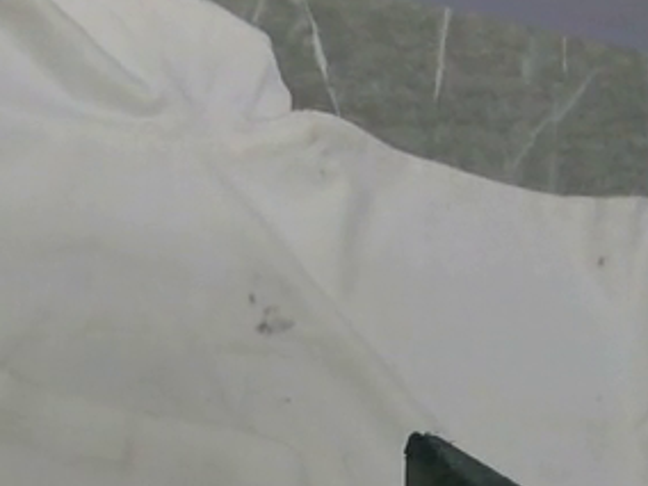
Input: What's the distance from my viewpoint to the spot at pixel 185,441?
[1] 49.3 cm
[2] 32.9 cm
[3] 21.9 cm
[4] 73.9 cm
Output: 2
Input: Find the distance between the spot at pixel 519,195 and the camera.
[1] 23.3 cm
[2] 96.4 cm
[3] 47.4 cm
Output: 3
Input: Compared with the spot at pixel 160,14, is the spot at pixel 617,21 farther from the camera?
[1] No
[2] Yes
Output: 2
